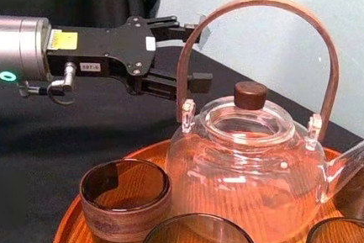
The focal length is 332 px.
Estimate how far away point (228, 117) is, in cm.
27.3
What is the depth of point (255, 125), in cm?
26.5
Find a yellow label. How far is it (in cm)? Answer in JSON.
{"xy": [63, 40], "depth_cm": 31.2}
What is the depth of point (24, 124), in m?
0.480
